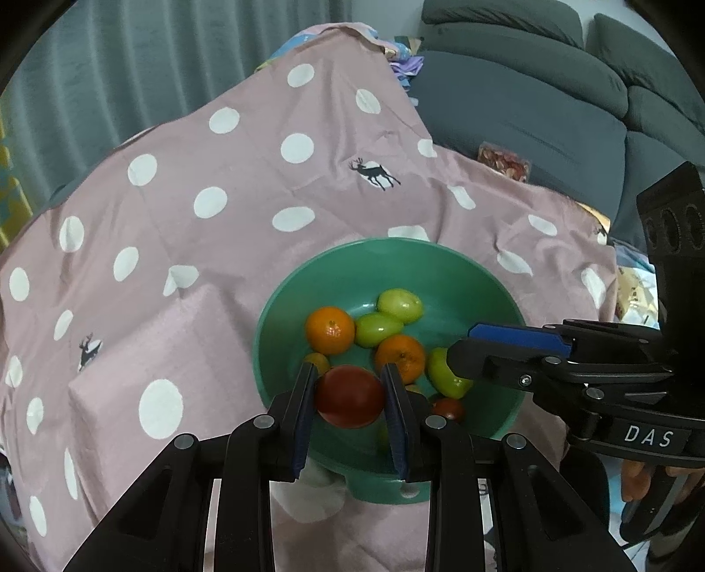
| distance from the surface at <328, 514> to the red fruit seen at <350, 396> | 4.8 inches |
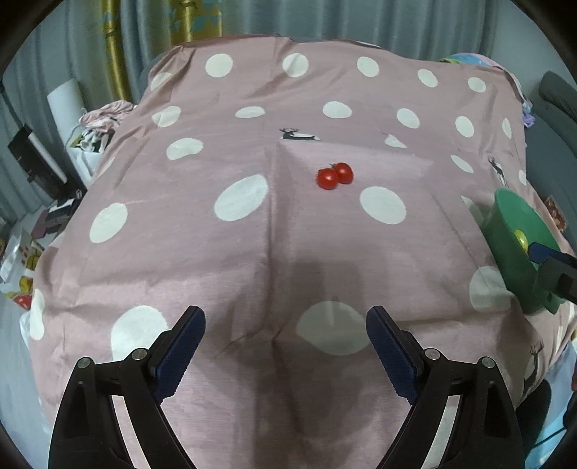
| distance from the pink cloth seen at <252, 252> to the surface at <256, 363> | 3.6 inches |
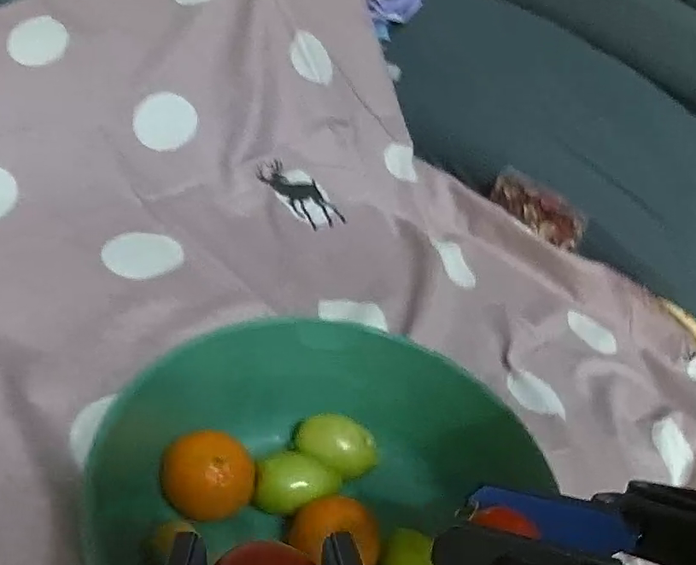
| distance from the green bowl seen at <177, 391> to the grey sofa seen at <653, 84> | 31.7 inches |
